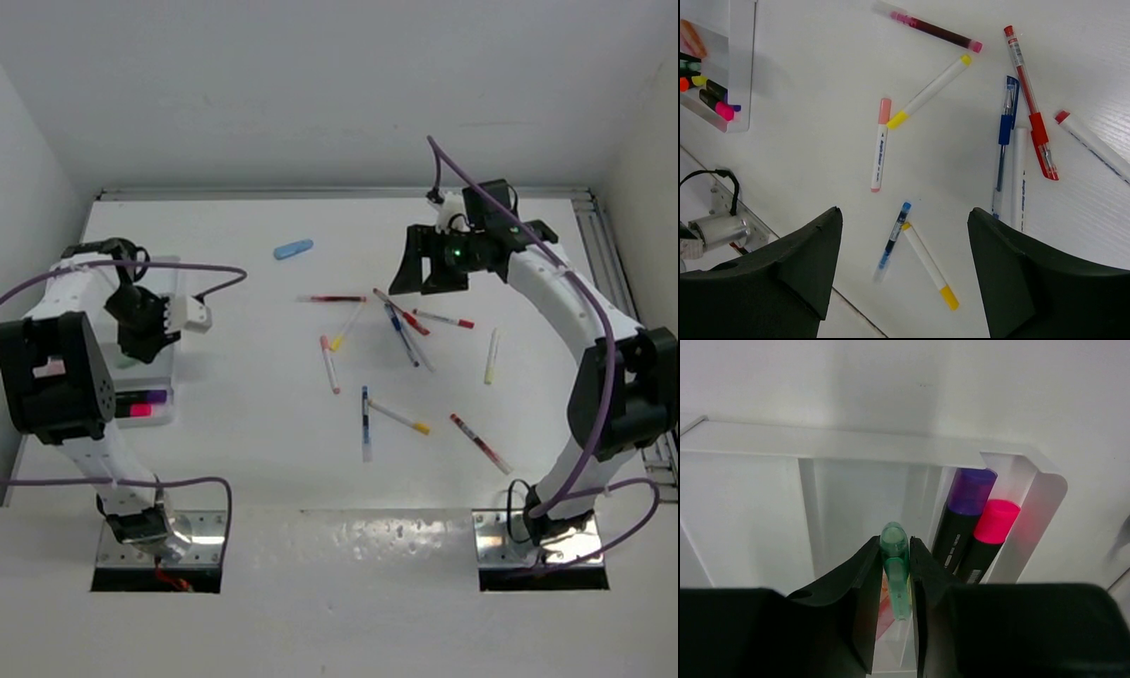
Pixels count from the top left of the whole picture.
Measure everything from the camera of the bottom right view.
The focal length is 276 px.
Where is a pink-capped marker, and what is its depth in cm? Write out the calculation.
Location: (991, 529)
Edge pixels: (972, 534), (1000, 548)
Size in the image = √((1000 − 972)² + (548 − 534)²) = 31 px
Physical size ≈ 2.5 cm
Depth = focal length × physical size / size in the image = 276 × 2.5 / 31 = 22.3 cm
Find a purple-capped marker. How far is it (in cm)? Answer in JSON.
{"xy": [965, 512], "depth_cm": 19.6}
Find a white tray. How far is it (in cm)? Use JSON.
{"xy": [855, 445], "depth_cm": 15.6}
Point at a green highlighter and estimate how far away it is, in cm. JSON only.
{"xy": [894, 545], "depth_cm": 12.2}
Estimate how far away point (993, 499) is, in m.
0.209
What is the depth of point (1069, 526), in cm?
23.6
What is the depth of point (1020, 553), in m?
0.216
